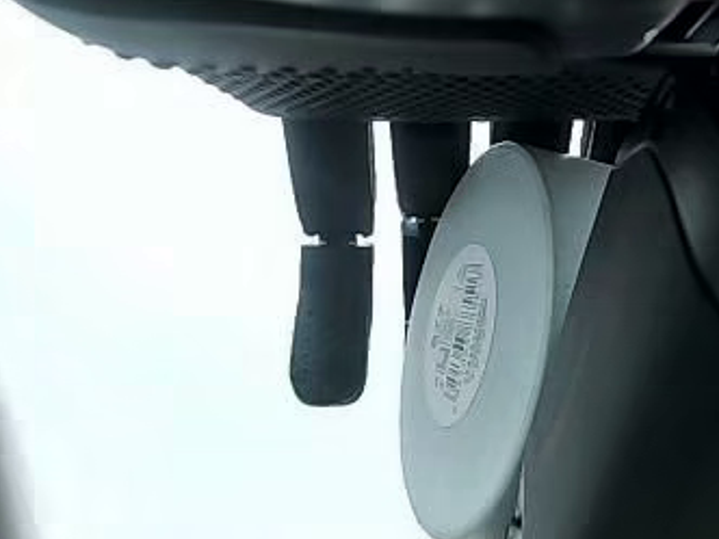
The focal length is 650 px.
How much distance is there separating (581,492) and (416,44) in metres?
0.05

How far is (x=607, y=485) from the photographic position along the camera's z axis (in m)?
0.06

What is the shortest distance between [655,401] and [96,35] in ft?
0.21

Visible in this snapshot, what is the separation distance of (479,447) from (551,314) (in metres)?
0.03

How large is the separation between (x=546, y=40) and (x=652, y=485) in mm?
43

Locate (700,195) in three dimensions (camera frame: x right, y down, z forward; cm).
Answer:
(2.9, -0.6, 5.1)

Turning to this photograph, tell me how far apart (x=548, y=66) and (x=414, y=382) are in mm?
81

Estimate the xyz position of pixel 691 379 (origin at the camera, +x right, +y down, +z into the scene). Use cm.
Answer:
(2.9, 1.0, 5.4)

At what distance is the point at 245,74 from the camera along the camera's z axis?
0.08 metres

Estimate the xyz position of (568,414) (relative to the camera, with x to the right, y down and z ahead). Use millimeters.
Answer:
(22, 16, 68)

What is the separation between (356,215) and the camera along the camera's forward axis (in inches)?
6.06

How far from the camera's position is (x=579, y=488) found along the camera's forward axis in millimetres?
67

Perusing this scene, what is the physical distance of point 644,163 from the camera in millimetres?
59

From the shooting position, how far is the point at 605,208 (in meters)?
0.07

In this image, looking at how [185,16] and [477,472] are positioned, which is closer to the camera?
[185,16]

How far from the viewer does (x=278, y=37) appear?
0.06 metres

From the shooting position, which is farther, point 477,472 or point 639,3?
point 477,472

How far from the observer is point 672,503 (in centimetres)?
5.9

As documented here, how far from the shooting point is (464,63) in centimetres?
6.1

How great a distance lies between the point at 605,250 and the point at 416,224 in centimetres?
9.2
